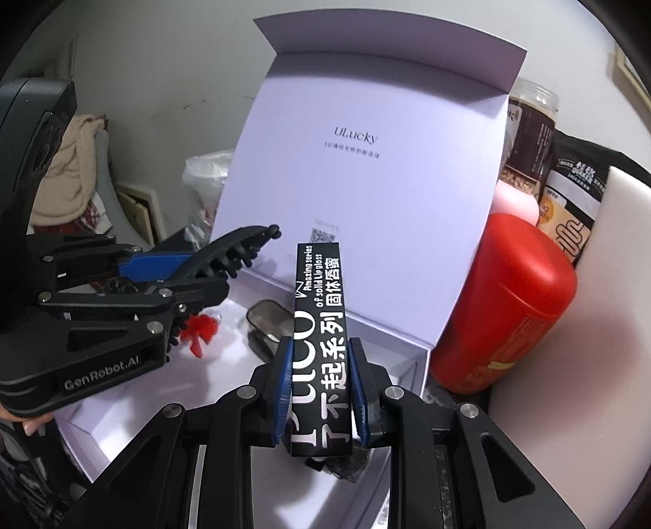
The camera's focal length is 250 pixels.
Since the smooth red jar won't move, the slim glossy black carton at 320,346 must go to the right in the image to meet it.
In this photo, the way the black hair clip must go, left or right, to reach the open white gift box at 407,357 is right.
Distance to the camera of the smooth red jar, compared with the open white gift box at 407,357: closer.
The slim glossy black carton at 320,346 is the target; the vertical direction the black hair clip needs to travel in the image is down.
